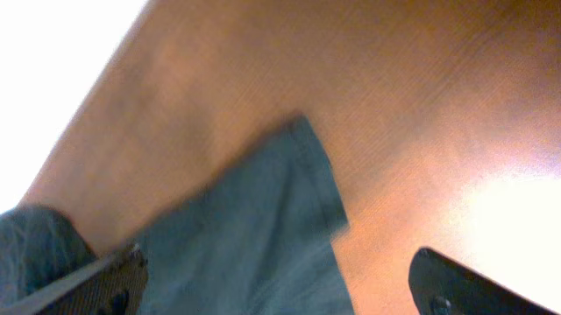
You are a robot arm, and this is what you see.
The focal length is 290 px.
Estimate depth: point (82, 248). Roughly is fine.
46 cm.
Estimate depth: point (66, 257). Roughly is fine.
46 cm.
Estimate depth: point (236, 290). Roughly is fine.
38 cm.
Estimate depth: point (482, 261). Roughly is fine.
30 cm.
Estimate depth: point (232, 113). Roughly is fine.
39 cm.
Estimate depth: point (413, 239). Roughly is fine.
32 cm.
